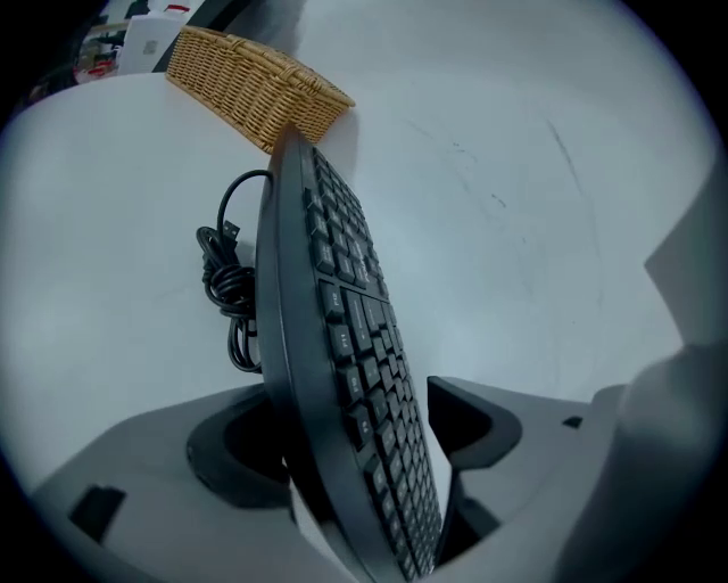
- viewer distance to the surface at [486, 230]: 21.8 cm
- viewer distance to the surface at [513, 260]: 21.9 cm
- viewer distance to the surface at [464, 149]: 17.2 cm
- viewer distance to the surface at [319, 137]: 21.3 cm
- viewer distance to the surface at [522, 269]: 21.9 cm
